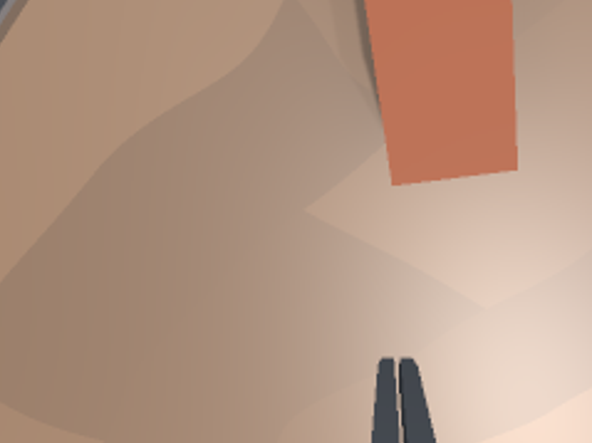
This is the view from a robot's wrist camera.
(1) Compared with the block at pixel (442, 33), is the spot at (585, 82) farther from the camera? Write 1 for yes and 0 for no.
Solution: 1
(2) How far off is the spot at (147, 295) from whoever took this picture in centimetres? A rough figure will do.
Solution: About 26 cm.
(3) Depth estimate for the spot at (164, 233), please. Report lengths in centimetres. A rough figure will do.
Solution: 24 cm.
(4) I want to know how far the block at pixel (442, 33) is from the spot at (291, 70). Report lengths in centimetres. A rough figure will do.
Solution: Just about 4 cm.
(5) Does the spot at (513, 219) appear deeper in the image than the spot at (276, 50)? Write 1 for yes and 0 for no.
Solution: 1
(6) I'd like the distance from the camera to the spot at (291, 70). Report lengths in centimetres. A rough figure will do.
Solution: Somewhere near 21 cm.
(7) Distance from the spot at (164, 233) to the spot at (276, 50) in centimetres? A rough figure will do.
Solution: Approximately 6 cm.
